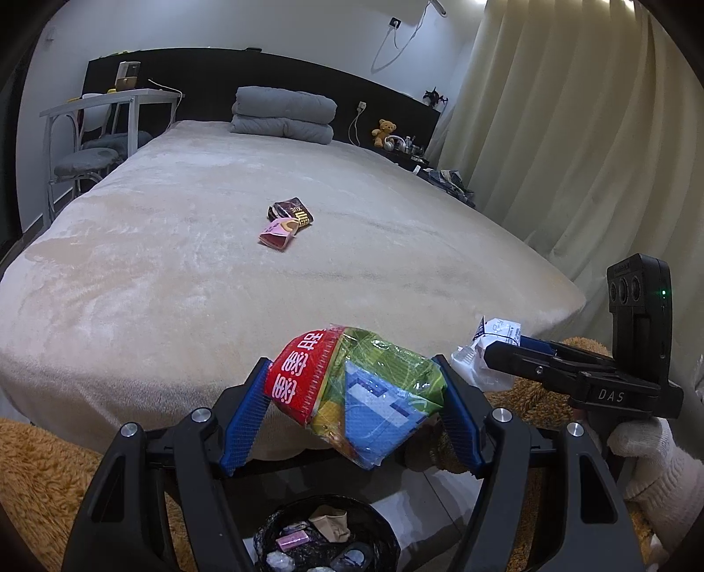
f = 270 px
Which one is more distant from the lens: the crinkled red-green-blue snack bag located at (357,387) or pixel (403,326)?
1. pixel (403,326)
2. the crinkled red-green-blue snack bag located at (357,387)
1.
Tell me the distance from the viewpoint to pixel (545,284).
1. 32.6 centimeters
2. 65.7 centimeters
2.
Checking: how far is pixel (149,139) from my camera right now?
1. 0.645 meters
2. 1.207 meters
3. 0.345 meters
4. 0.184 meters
2.
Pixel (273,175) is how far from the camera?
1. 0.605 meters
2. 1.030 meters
1.
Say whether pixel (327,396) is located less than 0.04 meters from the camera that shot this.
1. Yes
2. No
2.
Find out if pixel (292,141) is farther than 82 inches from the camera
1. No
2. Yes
1.
